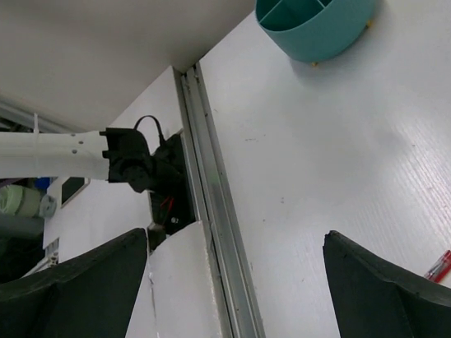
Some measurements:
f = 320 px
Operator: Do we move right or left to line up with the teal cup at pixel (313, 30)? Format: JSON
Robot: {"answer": "right"}
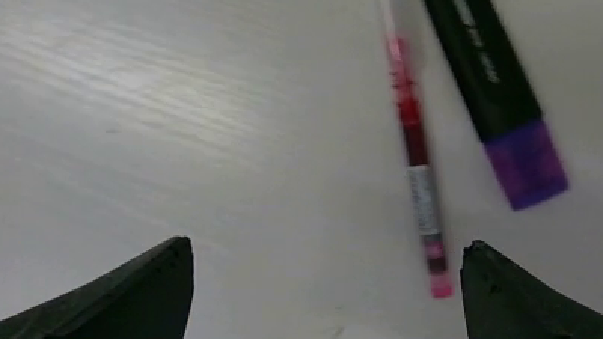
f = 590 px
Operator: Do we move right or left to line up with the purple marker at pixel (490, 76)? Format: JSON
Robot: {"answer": "right"}
